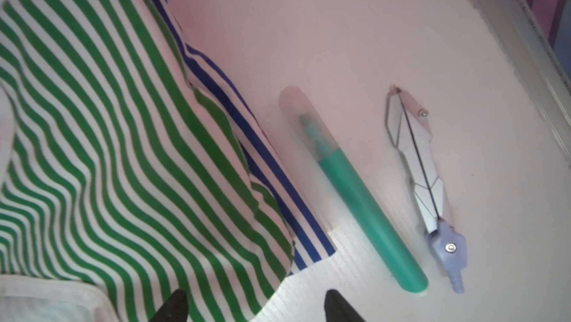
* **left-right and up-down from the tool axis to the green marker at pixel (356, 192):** right: 2 inches and up: 1 inch
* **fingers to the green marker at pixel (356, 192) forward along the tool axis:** 2 inches
